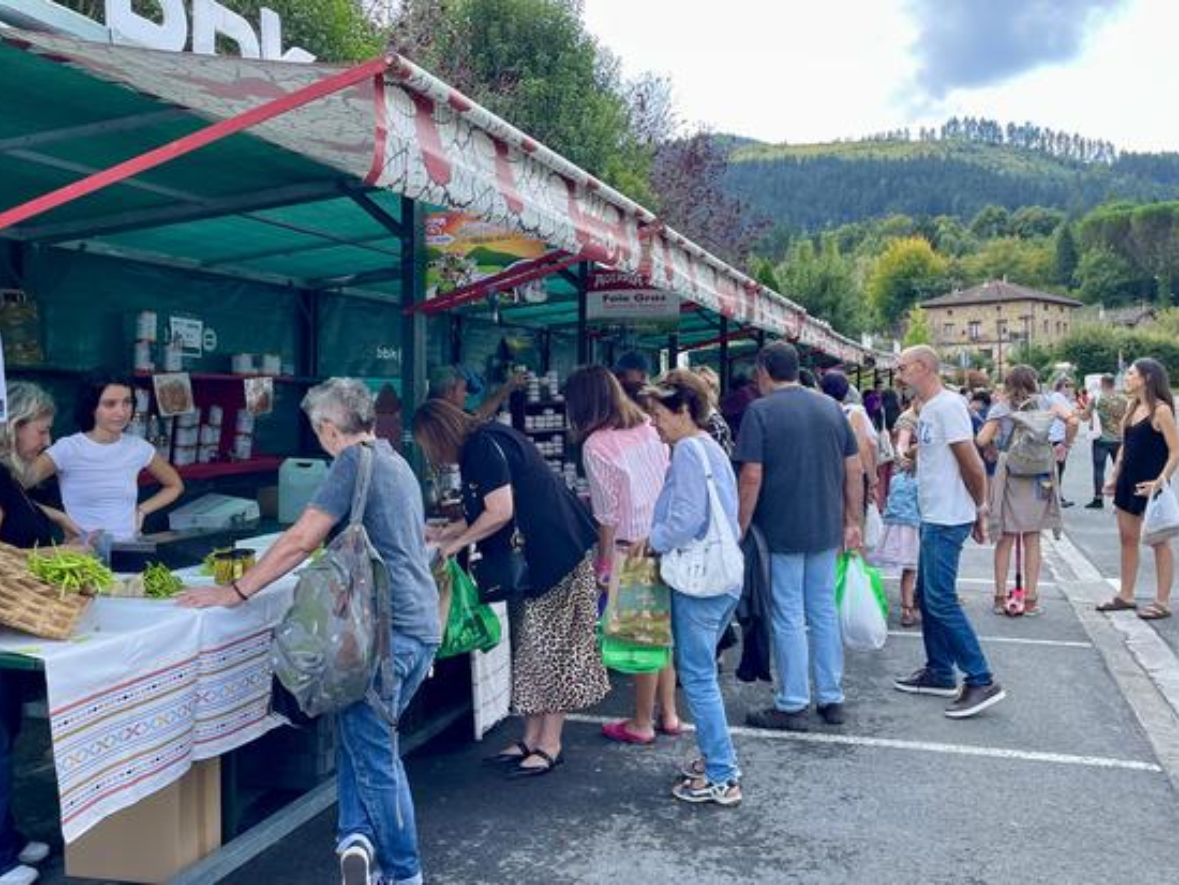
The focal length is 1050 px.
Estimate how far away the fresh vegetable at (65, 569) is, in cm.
317.7
